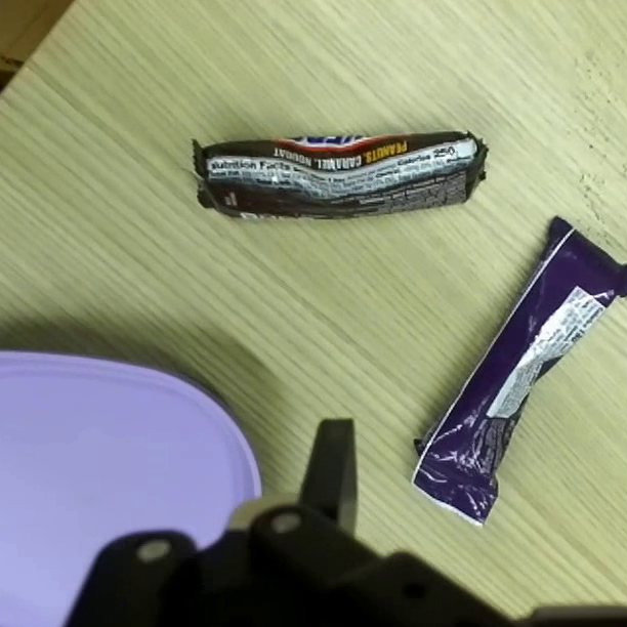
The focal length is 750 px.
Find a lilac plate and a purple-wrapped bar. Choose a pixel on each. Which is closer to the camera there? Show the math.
Lilac plate: pixel (38, 454), depth ~ 37.0 cm
Purple-wrapped bar: pixel (580, 280), depth ~ 33.4 cm
Compare the depths: 33.4 < 37.0
Answer: purple-wrapped bar
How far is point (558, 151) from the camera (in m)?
0.34
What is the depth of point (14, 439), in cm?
36.8
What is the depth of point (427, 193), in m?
0.32
